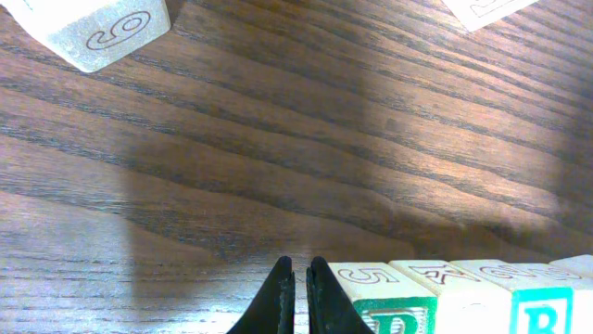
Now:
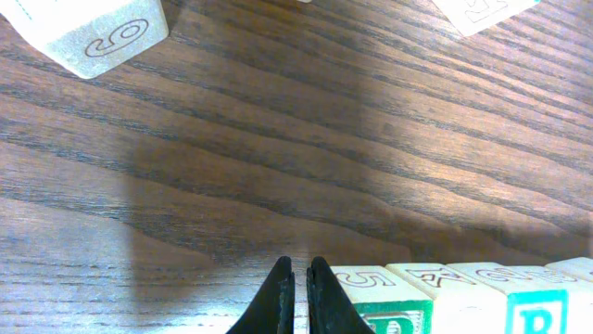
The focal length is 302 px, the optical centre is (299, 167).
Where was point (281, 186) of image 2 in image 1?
[284, 182]
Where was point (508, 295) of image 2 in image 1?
[512, 292]
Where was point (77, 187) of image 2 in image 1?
[79, 182]
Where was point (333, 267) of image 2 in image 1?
[335, 264]
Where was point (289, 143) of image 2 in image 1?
[292, 138]
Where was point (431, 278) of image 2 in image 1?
[435, 275]
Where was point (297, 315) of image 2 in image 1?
[300, 312]
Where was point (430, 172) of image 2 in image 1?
[434, 168]
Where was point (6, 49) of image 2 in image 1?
[7, 42]
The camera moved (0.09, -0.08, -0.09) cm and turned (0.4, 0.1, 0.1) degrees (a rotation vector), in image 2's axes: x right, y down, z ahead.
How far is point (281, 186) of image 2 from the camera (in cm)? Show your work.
Match in image 1: (284, 182)
Lens distortion: small
With the camera's turn undone = (284, 182) rotated by (-0.4, -0.1, -0.1) degrees = (283, 184)
Shift in x = 283 - 281 = 2 px, too small to triangulate
Depth ≈ 10.9 cm
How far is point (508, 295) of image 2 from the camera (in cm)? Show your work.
Match in image 1: (512, 292)
Lens distortion: small
With the camera's turn undone = (512, 292) rotated by (-0.4, -0.1, -0.1) degrees = (512, 294)
Shift in x = 512 - 508 = 4 px, too small to triangulate
Depth ≈ 10.1 cm
